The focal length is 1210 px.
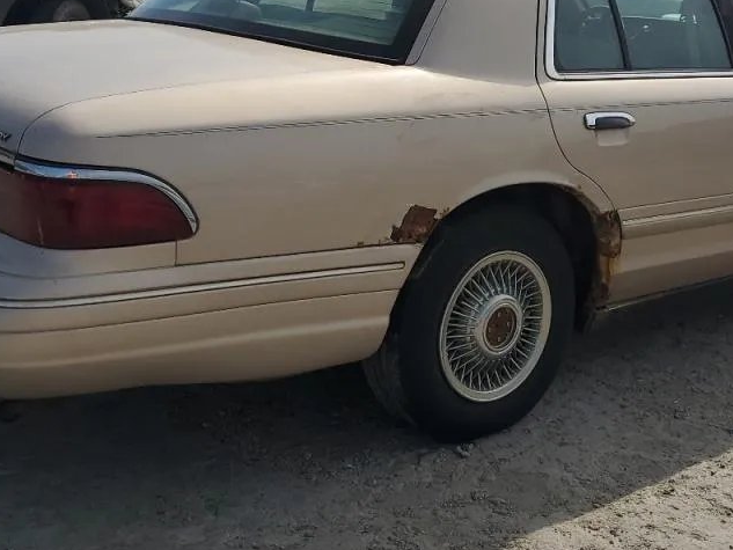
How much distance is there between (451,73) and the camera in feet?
11.1

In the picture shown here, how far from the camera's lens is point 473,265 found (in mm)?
3475

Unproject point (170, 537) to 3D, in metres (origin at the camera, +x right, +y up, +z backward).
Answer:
(-0.49, -0.66, -3.20)

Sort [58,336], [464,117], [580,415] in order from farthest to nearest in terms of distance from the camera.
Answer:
1. [580,415]
2. [464,117]
3. [58,336]

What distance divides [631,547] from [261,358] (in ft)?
3.53

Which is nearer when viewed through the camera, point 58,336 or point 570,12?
point 58,336

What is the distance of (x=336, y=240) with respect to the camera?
124 inches

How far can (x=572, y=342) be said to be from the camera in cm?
463

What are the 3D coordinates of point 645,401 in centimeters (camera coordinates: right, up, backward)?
(94, -43, -410)

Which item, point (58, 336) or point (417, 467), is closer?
point (58, 336)

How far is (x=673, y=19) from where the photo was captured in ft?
13.4

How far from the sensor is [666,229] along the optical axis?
3953 mm

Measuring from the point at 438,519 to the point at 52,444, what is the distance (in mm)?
1196

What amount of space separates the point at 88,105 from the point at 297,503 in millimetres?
1217

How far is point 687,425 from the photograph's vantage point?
12.9 feet

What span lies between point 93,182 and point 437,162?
3.09ft

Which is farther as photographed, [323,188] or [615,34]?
[615,34]

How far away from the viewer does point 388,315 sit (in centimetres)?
333

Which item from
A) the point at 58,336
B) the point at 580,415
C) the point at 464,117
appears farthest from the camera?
the point at 580,415

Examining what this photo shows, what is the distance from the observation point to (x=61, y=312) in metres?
2.82

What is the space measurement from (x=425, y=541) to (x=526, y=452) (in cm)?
61

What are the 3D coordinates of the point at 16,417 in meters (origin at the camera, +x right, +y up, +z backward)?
(-1.07, -0.43, -3.86)

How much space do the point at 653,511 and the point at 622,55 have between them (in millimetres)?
1455
